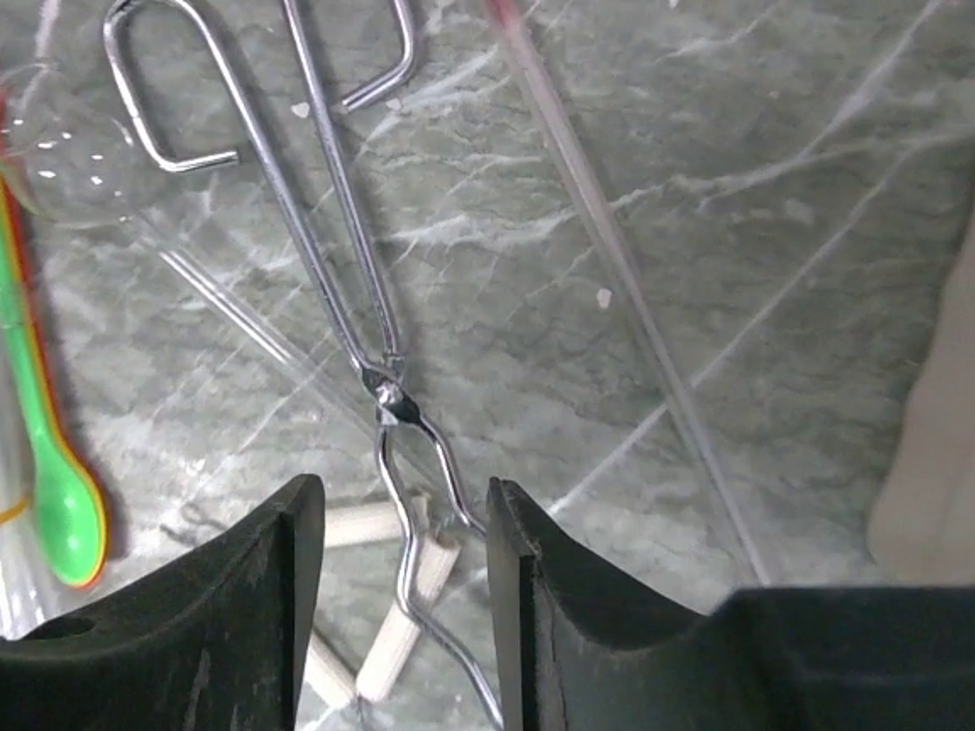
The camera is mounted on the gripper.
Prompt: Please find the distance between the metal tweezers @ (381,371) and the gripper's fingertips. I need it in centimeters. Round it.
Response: 6 centimeters

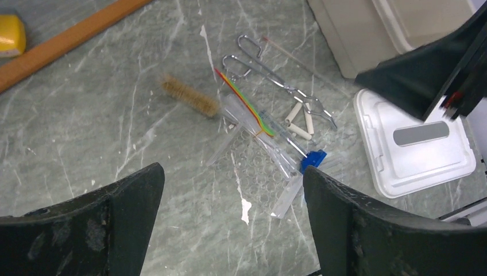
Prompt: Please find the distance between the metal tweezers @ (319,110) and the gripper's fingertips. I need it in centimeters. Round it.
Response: 34 centimeters

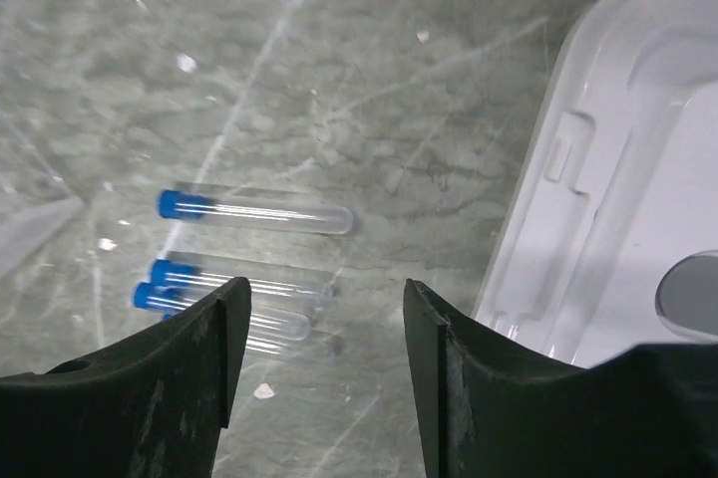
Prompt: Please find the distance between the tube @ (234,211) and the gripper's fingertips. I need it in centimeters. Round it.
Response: 7 centimeters

